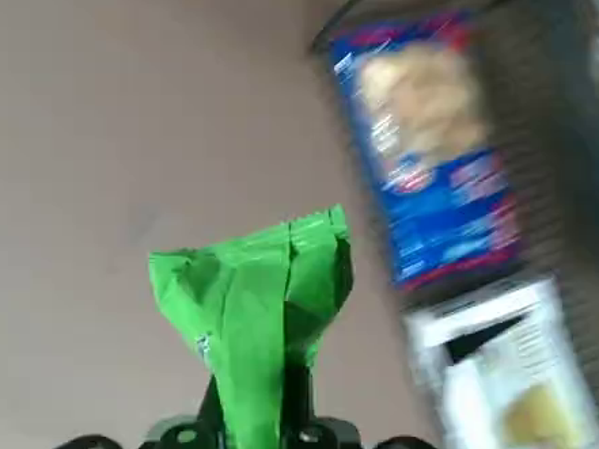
Camera distance of the big packets located at (433, 143)?
approx. 41.1 cm
